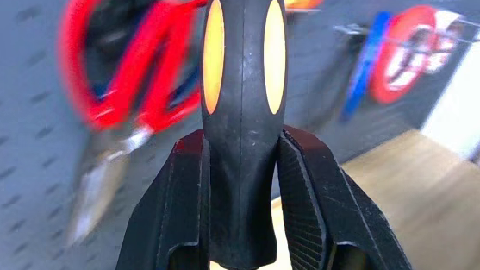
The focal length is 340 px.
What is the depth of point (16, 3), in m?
0.145
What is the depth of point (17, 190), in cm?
19.9
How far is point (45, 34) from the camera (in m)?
0.157
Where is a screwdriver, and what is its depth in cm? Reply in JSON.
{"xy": [244, 62], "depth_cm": 9.1}
